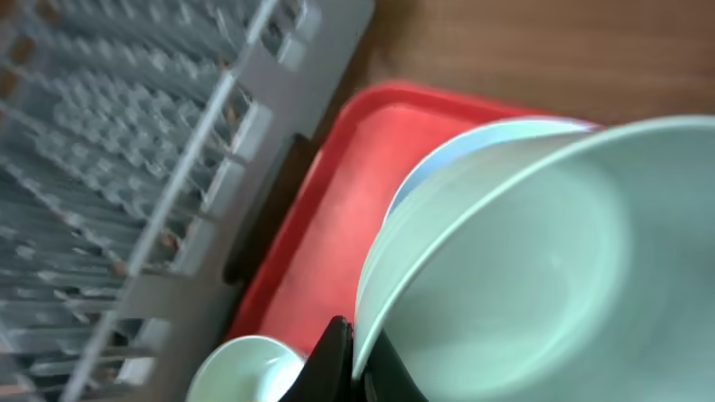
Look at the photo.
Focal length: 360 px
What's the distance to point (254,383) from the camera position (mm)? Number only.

292

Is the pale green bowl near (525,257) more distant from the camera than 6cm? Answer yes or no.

Yes

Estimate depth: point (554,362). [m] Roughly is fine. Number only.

0.14

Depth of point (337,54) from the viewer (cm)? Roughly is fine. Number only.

34

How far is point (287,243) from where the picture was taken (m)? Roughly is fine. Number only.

0.32

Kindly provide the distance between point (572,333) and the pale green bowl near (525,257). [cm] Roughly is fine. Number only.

4

